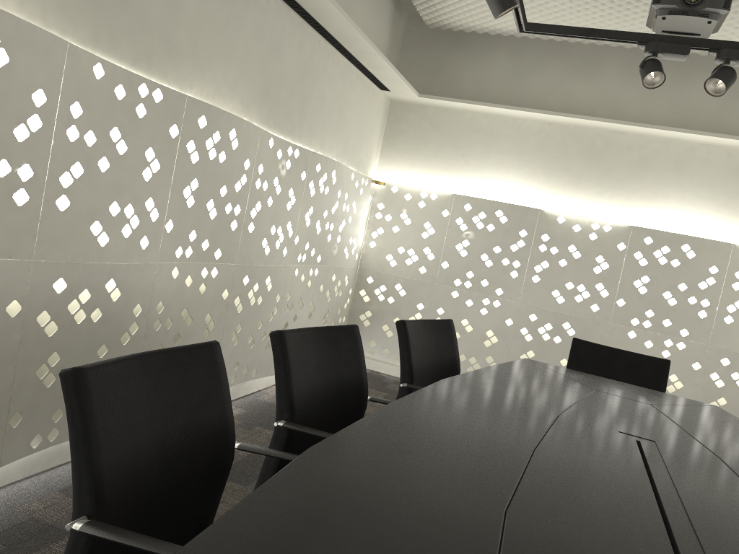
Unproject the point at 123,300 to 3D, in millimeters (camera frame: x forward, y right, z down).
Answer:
(2325, -893, 85)

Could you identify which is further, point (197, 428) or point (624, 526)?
point (197, 428)

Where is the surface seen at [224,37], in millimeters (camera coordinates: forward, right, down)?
(2673, -607, -999)

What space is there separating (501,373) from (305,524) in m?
1.46

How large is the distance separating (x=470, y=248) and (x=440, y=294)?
39cm

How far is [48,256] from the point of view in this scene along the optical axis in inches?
77.2

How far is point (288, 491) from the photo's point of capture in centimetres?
93

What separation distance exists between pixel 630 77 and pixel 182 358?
399 cm

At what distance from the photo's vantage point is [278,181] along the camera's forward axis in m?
3.29

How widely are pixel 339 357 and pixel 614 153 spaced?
320cm

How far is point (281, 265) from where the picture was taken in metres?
3.48

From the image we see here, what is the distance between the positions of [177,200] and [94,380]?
1617 millimetres

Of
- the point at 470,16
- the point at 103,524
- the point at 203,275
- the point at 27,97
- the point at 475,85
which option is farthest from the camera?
the point at 475,85

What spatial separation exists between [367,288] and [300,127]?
156 cm

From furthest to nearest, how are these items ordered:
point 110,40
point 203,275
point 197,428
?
point 203,275 > point 110,40 > point 197,428

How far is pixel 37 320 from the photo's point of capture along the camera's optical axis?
206 cm

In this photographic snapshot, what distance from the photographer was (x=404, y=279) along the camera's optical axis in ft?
15.1

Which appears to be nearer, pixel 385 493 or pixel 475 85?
pixel 385 493

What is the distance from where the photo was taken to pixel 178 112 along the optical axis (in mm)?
2410

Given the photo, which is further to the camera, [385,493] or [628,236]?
[628,236]

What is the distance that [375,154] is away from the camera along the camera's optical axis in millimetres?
4745

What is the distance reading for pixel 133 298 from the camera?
7.81ft

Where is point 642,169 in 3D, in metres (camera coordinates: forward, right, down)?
(4.26, 1.82, -0.72)
